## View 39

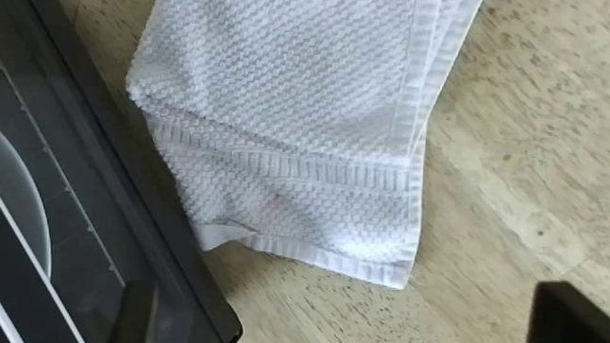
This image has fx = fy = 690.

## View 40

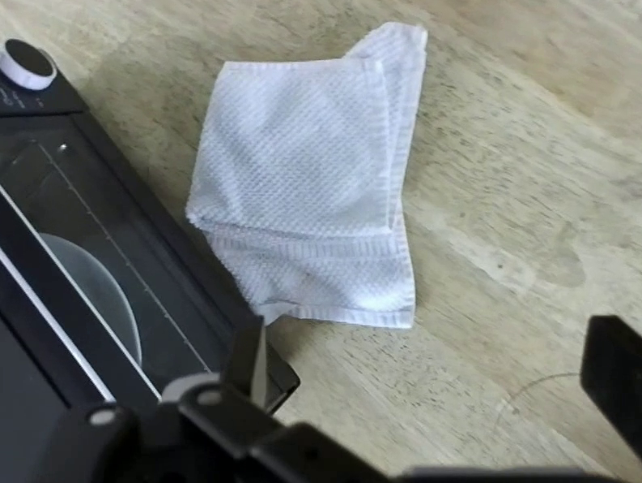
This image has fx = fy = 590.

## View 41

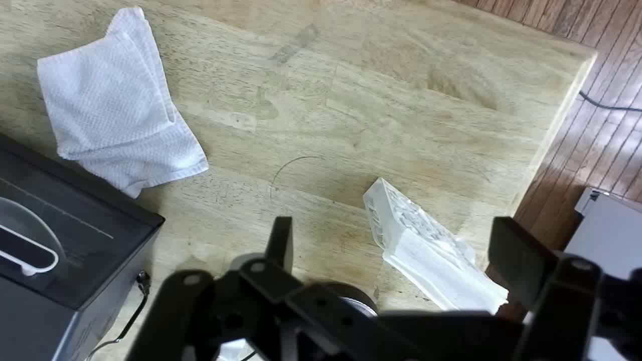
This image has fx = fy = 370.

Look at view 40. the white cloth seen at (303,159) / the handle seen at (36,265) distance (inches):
8
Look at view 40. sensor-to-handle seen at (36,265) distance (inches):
12
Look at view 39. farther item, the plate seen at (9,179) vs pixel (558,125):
pixel (558,125)
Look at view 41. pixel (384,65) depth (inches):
19
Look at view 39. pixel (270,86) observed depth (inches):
15
